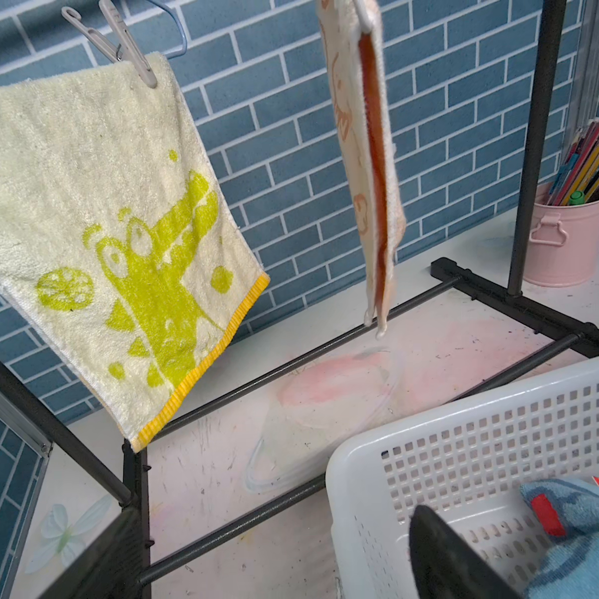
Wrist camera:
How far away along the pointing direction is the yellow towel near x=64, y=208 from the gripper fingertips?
Estimated 16.8 centimetres.
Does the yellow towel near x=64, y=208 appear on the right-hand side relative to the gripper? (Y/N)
N
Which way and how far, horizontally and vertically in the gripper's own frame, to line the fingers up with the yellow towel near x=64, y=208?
Move the gripper 14.0 centimetres to the left and 4.9 centimetres up.
